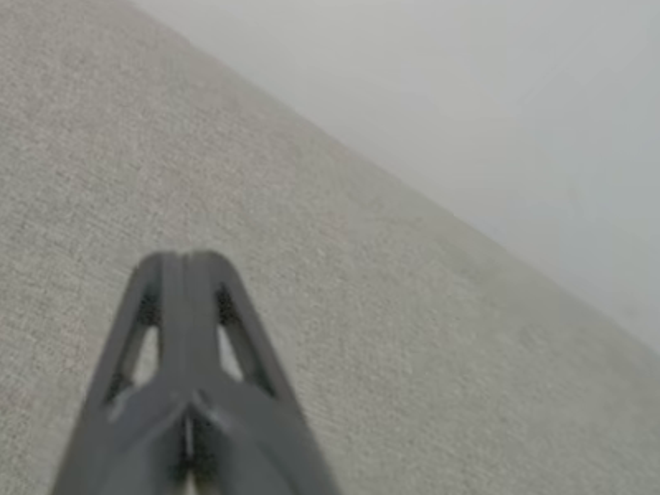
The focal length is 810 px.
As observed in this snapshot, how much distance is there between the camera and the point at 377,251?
1.344 feet

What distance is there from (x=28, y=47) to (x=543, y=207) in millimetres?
553

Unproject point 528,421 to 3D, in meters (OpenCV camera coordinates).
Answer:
(0.084, 0.075, 0.390)

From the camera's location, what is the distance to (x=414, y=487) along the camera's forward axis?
0.305 meters

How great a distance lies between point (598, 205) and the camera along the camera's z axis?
78.6 centimetres

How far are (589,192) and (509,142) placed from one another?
0.095m

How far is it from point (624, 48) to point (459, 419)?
441mm

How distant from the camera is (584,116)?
0.724 meters

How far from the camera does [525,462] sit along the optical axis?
0.364 metres

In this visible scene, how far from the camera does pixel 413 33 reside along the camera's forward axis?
0.660 m

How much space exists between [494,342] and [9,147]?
0.834 feet

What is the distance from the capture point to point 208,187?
0.347m

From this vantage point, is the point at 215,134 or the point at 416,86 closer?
the point at 215,134

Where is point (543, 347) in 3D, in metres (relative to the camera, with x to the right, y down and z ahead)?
(0.109, 0.050, 0.462)

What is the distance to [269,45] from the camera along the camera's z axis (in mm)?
654

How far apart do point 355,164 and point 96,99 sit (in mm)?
188

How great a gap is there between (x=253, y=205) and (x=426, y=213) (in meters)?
0.175

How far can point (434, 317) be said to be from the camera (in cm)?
40.0

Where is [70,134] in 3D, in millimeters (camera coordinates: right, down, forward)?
(-102, -44, 307)
